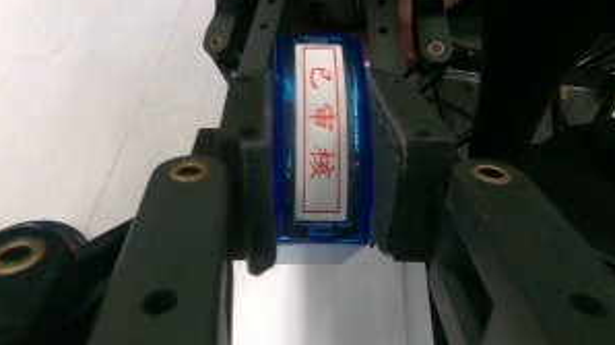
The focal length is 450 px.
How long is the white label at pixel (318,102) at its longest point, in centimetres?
Roughly 4.6 centimetres.
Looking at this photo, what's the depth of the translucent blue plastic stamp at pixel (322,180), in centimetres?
Roughly 10.9 centimetres from the viewpoint.
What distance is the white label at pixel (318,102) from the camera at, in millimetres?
Approximately 111 millimetres.
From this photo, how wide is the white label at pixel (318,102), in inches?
Maybe 0.5 inches.
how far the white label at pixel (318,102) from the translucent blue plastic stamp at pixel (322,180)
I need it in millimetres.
roughly 19 millimetres
